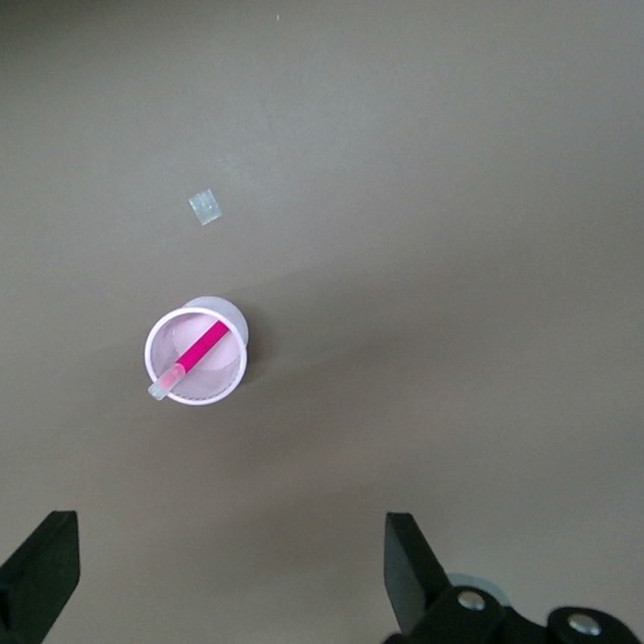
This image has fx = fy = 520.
Q1. Operator question: how far should I jog the arm left/right and up/down to center on the pink marker? A rough figure will do.
A1. You'd go 5 cm to the left and 1 cm up.

Q2. remaining end effector advance to the pink marker? A rough figure will do.
A2. Around 32 cm forward.

